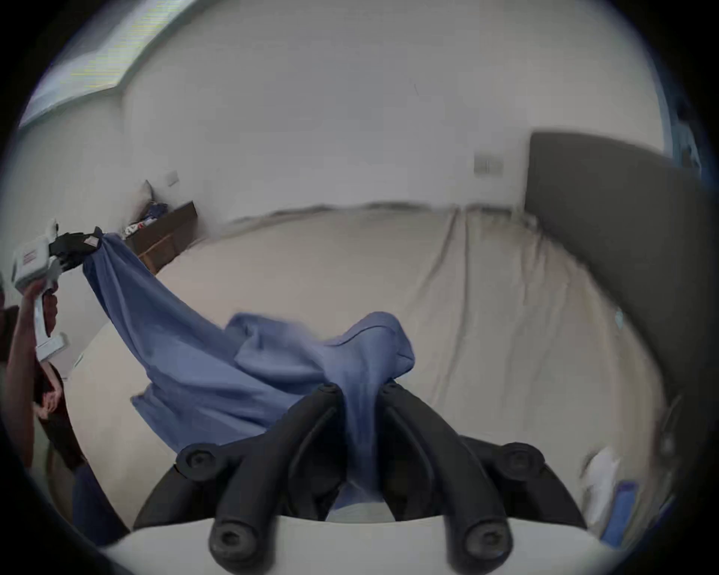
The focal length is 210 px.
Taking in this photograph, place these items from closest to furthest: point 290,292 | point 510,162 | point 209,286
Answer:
point 290,292, point 209,286, point 510,162

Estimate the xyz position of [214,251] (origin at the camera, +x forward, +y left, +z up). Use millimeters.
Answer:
(885, 716, 183)

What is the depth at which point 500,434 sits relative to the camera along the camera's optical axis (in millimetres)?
219

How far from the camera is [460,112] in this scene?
2.432 feet

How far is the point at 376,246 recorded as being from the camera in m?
0.718

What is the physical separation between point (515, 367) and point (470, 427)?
148mm

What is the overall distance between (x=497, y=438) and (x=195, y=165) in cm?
196.0

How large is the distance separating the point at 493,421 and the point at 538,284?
44.3cm

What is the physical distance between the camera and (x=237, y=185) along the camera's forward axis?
45.08 inches

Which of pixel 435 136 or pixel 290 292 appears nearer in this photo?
pixel 290 292

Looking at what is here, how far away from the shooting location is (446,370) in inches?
12.82

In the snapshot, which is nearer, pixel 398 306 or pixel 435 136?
pixel 398 306

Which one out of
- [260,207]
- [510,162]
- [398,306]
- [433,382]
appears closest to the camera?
[433,382]

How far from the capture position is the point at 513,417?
0.767ft

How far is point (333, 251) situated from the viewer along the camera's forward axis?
2.363ft

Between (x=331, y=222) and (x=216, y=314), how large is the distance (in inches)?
26.61

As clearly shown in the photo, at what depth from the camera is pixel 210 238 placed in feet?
3.525

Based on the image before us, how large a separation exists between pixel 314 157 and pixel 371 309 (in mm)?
971

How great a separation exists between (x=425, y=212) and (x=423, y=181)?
0.181 metres

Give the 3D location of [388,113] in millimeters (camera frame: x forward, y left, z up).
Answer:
(822, -142, 866)

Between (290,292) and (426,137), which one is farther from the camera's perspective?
(426,137)

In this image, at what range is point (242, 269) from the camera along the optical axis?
0.683m

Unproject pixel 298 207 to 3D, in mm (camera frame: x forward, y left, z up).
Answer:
(1202, 372, 490)
